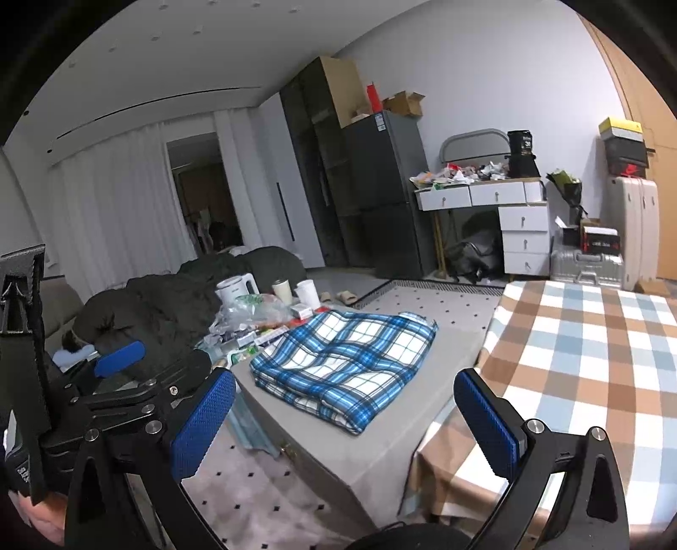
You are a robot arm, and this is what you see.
i need the depth for point (382, 74)
Report lengths in feet. -> 5.5ft.
i need the depth for point (312, 128)
Report lengths in feet. -> 6.3ft.
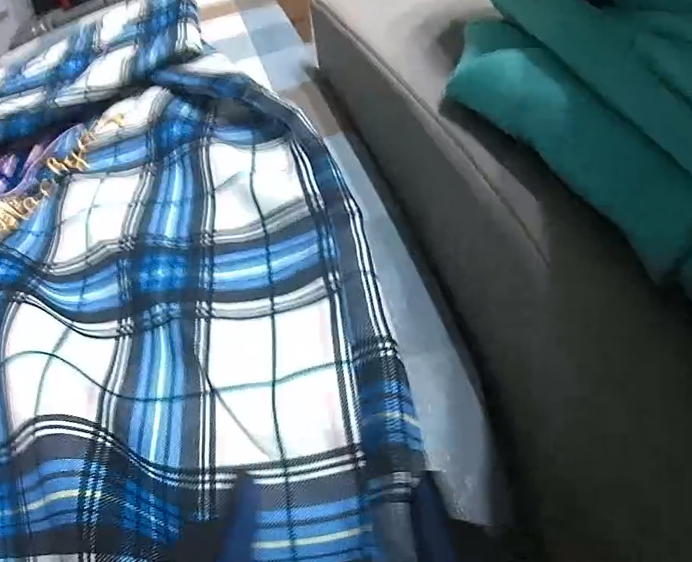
i need the depth for point (219, 437)
Report lengths in feet. -> 0.4ft.
i need the depth for point (404, 107)
Report lengths in feet. -> 0.5ft.
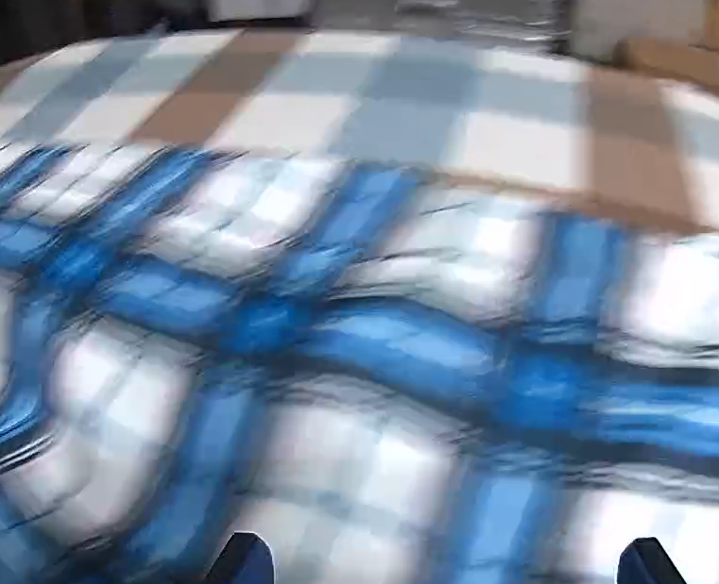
i need the depth for point (461, 323)
Report lengths in feet. -> 0.6ft.
i need the depth for point (48, 86)
Report lengths in feet. -> 1.2ft.
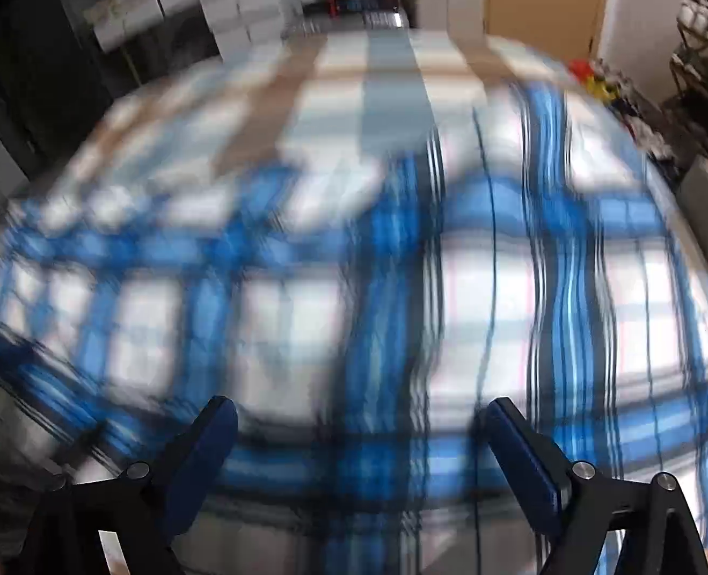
i need the depth for point (355, 537)
Report lengths in feet. -> 0.3ft.
i need the depth for point (179, 365)
Report lengths in feet. -> 0.5ft.
